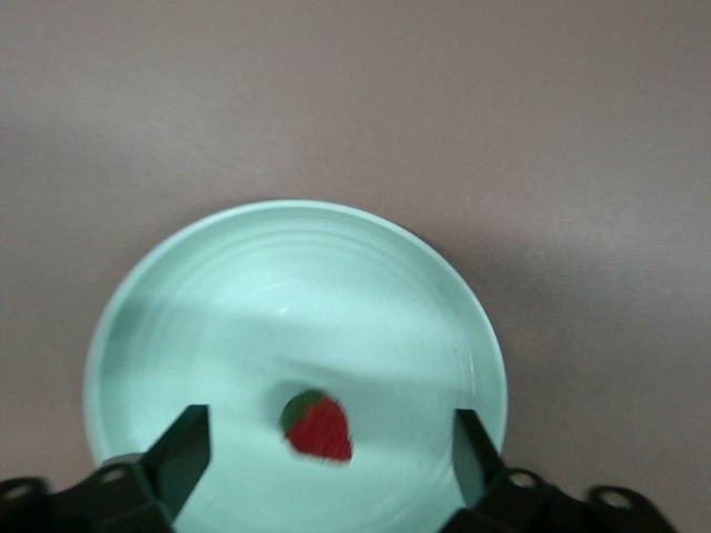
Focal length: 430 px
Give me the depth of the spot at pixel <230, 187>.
About 8.5in.

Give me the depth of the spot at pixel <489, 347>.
About 8.0in.

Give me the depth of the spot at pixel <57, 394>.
About 9.0in.

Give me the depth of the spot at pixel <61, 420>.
About 9.1in.

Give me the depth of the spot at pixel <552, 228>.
About 8.7in.

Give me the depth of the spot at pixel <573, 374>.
About 9.2in.

